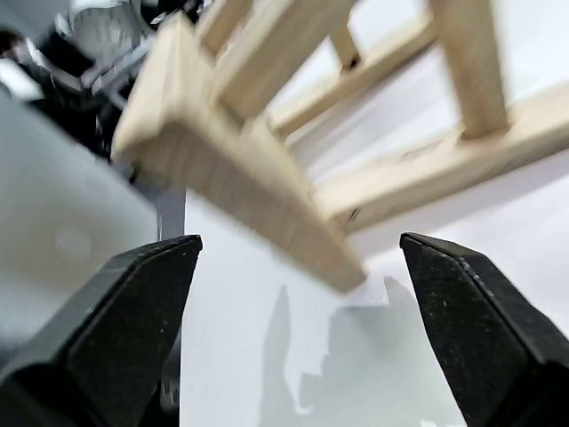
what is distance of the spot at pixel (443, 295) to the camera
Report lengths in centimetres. About 7.3 cm.
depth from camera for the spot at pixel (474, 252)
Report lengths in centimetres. I'd estimate 7.1 cm.
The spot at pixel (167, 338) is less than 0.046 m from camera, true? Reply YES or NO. NO
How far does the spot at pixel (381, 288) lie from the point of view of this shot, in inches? 6.1 in, roughly.
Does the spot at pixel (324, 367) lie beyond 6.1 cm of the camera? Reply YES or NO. YES
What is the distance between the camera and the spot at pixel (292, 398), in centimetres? Somewhere near 14.9 cm.
